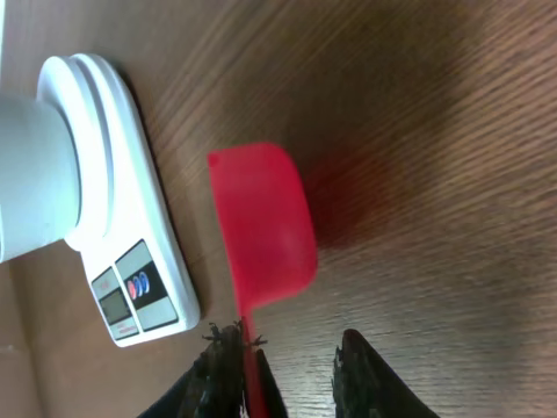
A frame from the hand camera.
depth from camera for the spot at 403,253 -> In this image, the depth of the spot at 403,253 is roughly 0.127 m.
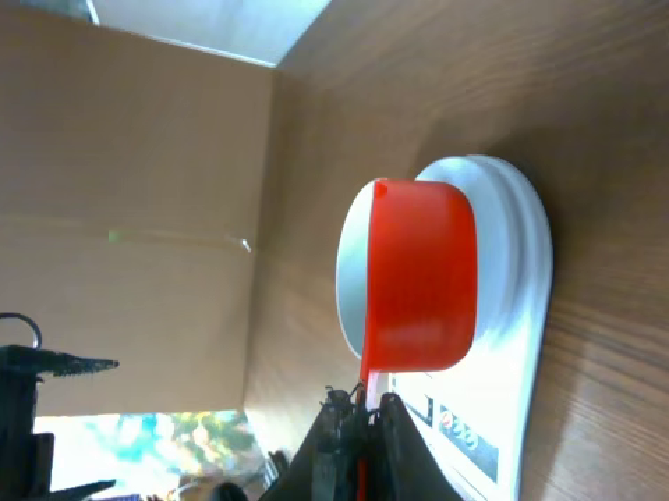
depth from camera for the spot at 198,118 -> In this image, the depth of the spot at 198,118 is roughly 1.040 m.
